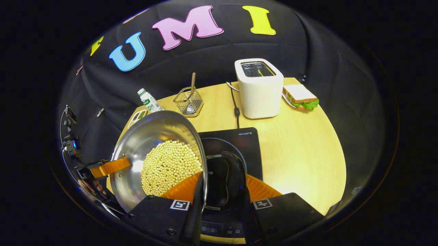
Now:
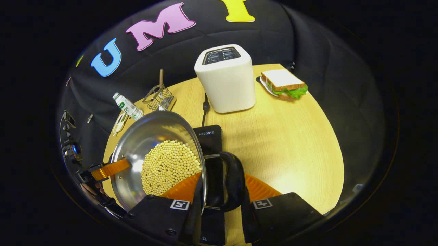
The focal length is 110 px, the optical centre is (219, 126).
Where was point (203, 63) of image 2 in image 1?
[244, 74]
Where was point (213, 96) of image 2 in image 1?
[247, 104]
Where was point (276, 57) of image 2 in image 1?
[291, 71]
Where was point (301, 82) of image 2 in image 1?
[314, 97]
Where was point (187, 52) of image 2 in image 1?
[212, 59]
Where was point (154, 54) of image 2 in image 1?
[180, 55]
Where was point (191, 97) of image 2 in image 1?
[219, 102]
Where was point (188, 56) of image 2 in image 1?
[213, 62]
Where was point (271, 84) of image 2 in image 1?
[291, 97]
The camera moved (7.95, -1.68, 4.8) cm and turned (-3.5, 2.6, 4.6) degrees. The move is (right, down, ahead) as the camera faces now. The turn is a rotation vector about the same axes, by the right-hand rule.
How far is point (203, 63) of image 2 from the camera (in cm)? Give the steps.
In image 1: (244, 74)
Lens distortion: too large to triangulate
Depth by eye ≈ 21.4 cm
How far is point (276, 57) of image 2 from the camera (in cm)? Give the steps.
In image 1: (291, 71)
Lens distortion: too large to triangulate
Depth by eye ≈ 51.7 cm
